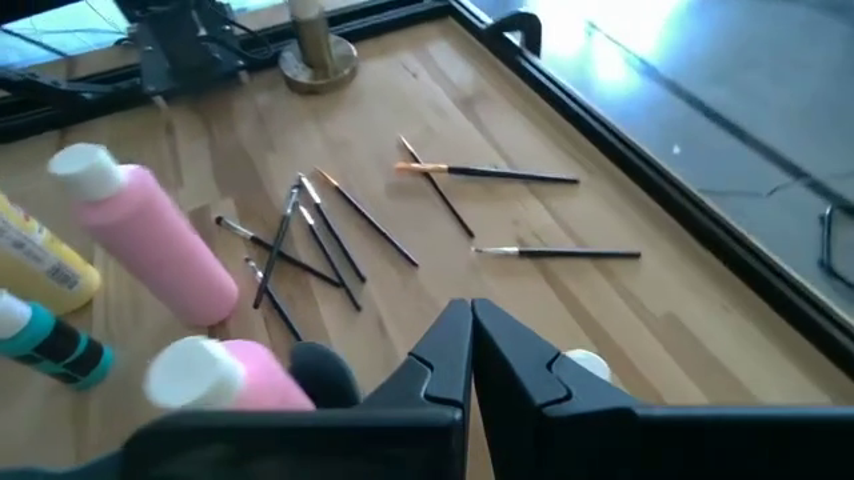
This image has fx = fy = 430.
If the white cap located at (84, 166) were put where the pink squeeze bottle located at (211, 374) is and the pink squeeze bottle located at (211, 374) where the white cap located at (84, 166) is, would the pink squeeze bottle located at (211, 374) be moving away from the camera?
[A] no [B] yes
[B] yes
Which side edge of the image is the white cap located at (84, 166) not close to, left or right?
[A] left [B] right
[B] right
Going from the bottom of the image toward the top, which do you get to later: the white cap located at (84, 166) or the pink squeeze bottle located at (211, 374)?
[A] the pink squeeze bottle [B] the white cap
[B] the white cap
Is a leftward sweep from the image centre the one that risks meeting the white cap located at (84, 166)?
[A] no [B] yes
[B] yes
